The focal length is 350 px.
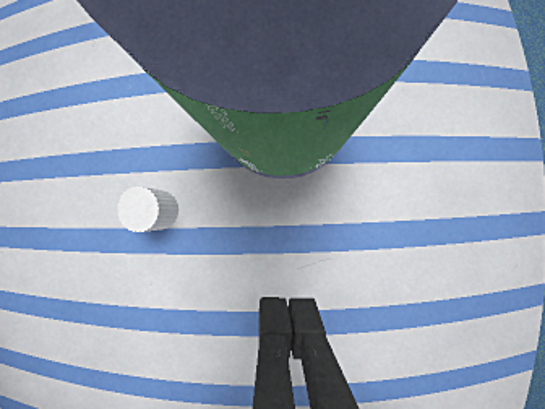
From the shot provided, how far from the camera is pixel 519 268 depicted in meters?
0.154

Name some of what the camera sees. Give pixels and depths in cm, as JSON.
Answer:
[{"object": "cap", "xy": [146, 210], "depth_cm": 13.5}]

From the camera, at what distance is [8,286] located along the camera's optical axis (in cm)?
16.6

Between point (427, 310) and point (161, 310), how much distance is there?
0.433ft

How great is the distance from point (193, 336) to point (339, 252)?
0.269ft

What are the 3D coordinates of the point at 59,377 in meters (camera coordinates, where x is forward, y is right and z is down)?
(0.163, -0.126, 0.106)

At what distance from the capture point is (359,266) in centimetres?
15.8

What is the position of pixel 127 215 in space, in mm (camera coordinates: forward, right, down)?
(135, -60, 5)

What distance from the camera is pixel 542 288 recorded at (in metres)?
0.153

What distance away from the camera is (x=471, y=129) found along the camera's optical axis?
157 mm

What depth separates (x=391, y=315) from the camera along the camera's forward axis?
0.157 metres

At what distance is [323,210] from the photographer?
0.523ft

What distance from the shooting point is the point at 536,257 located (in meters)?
0.154

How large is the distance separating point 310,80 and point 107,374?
0.623ft
